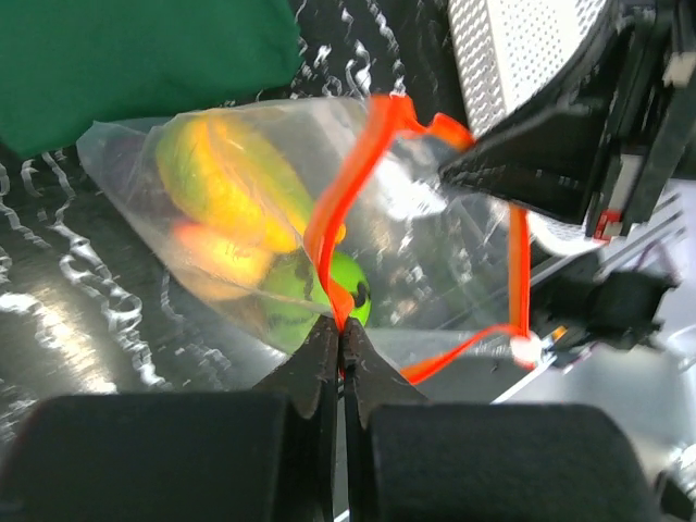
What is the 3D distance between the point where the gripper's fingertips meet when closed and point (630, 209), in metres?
0.136

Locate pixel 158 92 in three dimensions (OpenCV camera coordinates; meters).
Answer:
(-0.151, -0.136, 0.333)

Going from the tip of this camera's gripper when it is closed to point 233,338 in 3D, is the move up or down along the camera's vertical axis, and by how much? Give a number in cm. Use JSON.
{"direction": "down", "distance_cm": 5.0}

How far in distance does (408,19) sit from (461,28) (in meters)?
0.057

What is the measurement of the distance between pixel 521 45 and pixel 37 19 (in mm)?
490

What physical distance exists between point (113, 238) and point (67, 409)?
1.187 feet

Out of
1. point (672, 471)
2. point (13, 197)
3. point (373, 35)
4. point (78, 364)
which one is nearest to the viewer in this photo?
point (13, 197)

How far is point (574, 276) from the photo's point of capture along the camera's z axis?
0.575 meters

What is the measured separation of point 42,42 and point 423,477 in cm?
39.2

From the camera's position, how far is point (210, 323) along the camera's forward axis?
1.274 ft

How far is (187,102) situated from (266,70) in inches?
2.99

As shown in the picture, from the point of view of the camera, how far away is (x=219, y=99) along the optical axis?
36.4cm

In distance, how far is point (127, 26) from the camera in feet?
1.049

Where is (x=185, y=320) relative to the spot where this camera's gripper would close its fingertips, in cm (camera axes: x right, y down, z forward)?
(-14.5, 3.0, 23.0)

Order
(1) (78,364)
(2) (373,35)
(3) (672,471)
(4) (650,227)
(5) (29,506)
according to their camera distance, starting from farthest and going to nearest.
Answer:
(3) (672,471) > (4) (650,227) > (2) (373,35) > (1) (78,364) > (5) (29,506)

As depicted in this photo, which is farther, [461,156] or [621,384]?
[621,384]

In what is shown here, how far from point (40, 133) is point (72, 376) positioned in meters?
0.192

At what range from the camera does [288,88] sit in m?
0.401

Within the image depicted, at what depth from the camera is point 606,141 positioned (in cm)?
17.7

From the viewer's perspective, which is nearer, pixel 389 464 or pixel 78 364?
pixel 389 464

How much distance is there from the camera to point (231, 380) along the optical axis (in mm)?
401

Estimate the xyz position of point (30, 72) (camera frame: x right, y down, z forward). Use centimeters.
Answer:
(-22.7, -13.7, 29.8)

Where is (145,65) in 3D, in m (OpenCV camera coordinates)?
(-0.159, -0.154, 0.325)

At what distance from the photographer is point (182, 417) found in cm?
3.3

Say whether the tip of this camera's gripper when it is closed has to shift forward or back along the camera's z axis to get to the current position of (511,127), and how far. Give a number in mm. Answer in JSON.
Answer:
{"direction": "forward", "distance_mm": 59}

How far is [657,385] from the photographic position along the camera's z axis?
2.293 feet

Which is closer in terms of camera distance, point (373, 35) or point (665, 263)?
point (373, 35)
